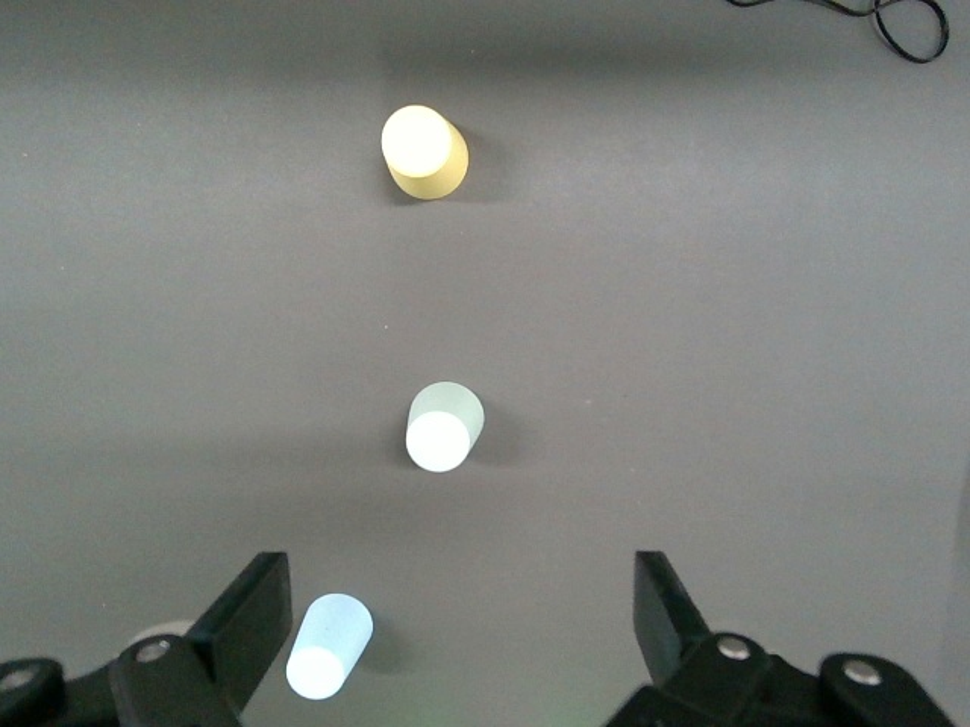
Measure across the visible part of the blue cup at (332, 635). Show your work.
True span ≈ 10.4 cm
Edge pixels: (303, 695), (352, 597)
Span in the image = √((352 − 303)² + (695 − 597)²) = 110 px
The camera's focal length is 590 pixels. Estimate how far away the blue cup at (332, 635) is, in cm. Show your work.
Distance from the camera = focal length × true span / span in the image = 590 × 10.4 / 110 = 55.8 cm
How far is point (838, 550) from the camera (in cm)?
61.6
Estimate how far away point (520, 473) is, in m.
0.61
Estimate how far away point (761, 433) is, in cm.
59.5
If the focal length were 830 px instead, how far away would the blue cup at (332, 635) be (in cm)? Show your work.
Distance from the camera = focal length × true span / span in the image = 830 × 10.4 / 110 = 78.5 cm
